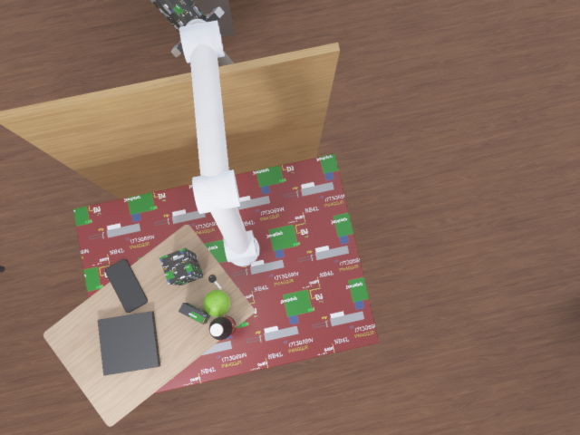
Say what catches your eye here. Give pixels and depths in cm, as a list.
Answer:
- bottle (222, 327): 144.3 cm

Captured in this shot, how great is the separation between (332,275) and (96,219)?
2.316 feet

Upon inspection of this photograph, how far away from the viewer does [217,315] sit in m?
1.62

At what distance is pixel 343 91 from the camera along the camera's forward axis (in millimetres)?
2684

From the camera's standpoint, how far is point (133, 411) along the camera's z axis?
8.102 ft

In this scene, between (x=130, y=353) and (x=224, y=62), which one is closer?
(x=224, y=62)

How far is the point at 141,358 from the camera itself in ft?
5.31

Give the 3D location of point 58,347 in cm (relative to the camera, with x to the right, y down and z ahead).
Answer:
(-65.5, 36.8, 164.7)

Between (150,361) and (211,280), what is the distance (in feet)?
0.91

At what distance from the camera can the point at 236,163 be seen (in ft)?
7.16

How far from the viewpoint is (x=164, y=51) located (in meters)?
2.70

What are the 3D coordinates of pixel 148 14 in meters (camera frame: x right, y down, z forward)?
(-0.665, -0.949, 2.730)

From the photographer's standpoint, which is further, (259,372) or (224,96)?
(259,372)

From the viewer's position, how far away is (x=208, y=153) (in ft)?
3.68

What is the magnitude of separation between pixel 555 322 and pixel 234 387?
4.674 ft

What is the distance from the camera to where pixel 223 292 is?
1.63 meters

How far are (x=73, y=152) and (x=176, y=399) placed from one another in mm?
1267

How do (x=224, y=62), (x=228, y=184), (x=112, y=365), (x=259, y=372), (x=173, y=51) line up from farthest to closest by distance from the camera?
(x=259, y=372)
(x=112, y=365)
(x=224, y=62)
(x=173, y=51)
(x=228, y=184)
